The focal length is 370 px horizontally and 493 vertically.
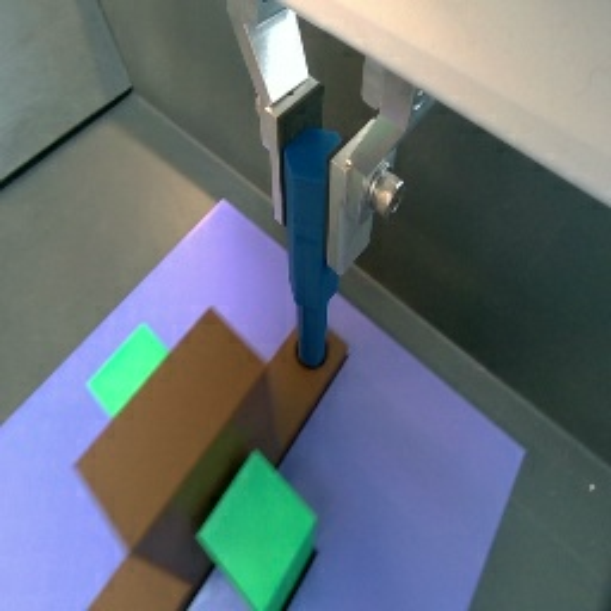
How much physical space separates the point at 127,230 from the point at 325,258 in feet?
0.85

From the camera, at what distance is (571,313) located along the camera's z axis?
8.87 inches

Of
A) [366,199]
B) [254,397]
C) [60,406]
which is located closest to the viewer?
[366,199]

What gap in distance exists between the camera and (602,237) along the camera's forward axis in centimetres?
20.1

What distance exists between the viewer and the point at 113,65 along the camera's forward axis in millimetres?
419

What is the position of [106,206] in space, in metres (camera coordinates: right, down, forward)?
(-0.183, -0.071, 0.352)

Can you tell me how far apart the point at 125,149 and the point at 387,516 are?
36.6 cm

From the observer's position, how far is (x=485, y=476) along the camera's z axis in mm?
190

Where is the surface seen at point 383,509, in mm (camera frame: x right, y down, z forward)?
(42, 76, 184)

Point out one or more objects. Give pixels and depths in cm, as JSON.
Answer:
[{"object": "green block", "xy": [258, 533], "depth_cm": 13.1}]

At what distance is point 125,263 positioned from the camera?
32.2 cm

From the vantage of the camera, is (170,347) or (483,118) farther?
(170,347)

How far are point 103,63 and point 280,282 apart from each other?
329 millimetres

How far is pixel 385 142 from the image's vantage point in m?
0.11

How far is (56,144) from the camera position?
390 millimetres

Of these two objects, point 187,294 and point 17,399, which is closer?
point 187,294

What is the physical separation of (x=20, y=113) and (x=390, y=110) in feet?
1.38

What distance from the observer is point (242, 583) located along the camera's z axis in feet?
0.41
